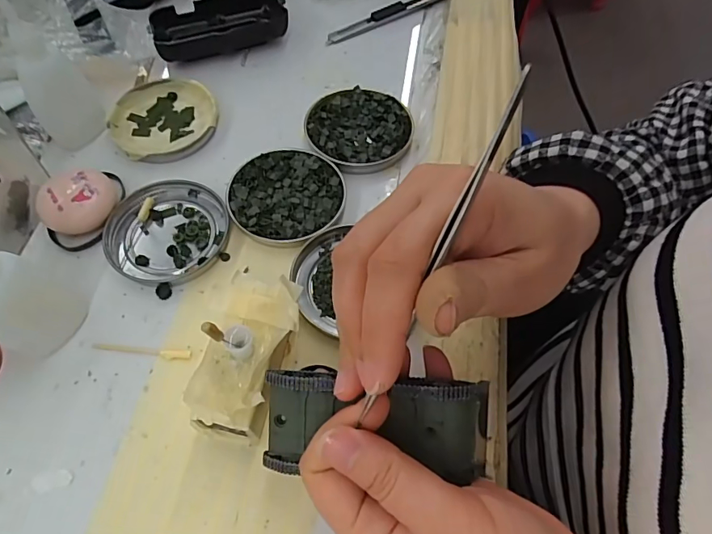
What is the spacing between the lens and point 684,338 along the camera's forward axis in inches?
7.83

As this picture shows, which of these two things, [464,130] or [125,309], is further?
[464,130]

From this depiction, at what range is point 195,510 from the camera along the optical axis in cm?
22.1

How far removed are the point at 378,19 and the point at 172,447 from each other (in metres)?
0.385

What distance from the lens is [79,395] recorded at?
24.7 centimetres

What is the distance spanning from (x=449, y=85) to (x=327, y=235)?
0.173 meters

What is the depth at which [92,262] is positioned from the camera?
29.1 centimetres

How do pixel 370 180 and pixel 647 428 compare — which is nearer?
pixel 647 428

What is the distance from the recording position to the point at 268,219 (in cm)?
30.3

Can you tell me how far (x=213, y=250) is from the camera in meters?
0.300

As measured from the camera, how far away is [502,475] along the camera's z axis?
0.779 feet

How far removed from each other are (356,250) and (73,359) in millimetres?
197

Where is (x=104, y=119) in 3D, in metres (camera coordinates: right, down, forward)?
(-0.191, -0.111, 0.346)

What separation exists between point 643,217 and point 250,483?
0.239 meters

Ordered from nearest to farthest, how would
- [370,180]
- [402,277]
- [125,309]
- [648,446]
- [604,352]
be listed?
[402,277], [648,446], [604,352], [125,309], [370,180]

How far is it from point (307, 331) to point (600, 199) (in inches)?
6.74

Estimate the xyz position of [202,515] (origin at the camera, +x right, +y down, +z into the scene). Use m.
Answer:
(-0.077, 0.124, 0.220)

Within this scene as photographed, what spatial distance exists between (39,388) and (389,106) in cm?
30.0

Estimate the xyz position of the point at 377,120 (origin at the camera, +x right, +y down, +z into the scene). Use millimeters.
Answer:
(15, -109, 356)

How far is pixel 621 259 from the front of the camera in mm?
251

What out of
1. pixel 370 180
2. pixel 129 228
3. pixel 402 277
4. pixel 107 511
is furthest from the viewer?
pixel 370 180

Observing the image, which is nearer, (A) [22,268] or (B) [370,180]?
(A) [22,268]

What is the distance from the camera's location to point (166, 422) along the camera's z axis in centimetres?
24.1
